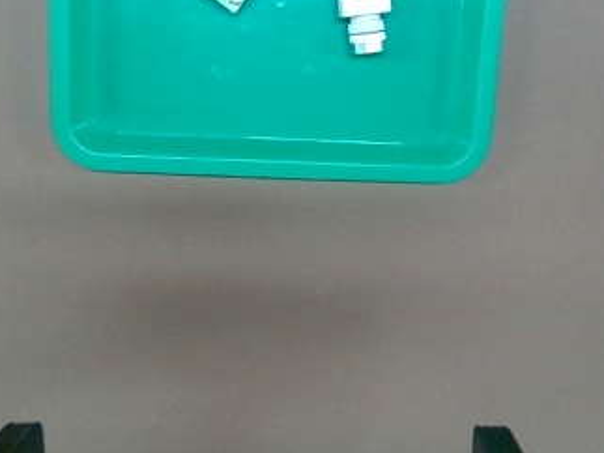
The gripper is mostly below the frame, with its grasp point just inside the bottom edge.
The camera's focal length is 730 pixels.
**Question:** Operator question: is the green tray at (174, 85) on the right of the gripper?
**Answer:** Nope.

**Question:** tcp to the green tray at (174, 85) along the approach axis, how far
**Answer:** Still 40.8 cm.

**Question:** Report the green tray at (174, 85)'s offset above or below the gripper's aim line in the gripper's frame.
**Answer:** Move 9.1 cm up.

